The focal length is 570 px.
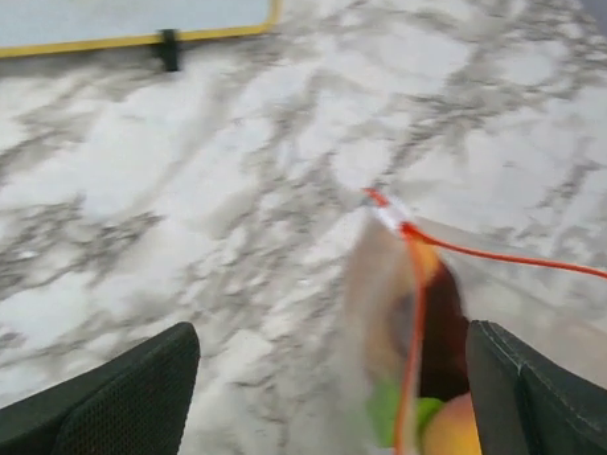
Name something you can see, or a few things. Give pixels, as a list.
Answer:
- bag [430, 349]

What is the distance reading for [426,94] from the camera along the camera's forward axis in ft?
1.80

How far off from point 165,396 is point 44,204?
13.09 inches

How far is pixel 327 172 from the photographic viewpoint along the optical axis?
19.15 inches

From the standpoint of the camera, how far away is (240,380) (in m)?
0.41

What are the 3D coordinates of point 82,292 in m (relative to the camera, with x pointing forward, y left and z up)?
(0.401, 0.148, -0.045)

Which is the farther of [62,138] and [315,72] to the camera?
[315,72]

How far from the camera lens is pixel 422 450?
0.949 feet

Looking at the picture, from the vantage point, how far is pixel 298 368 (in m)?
0.42

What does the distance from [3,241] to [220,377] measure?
170 millimetres

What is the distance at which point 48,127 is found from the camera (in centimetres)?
43.9

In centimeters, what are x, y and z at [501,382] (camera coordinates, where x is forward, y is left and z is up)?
(11.2, -4.0, -3.2)

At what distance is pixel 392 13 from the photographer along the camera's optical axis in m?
0.57

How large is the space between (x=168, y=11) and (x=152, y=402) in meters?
0.40

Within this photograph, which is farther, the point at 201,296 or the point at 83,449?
the point at 201,296

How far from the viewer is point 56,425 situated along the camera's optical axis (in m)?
0.08

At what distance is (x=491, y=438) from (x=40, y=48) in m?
0.42

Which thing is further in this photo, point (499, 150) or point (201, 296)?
point (499, 150)
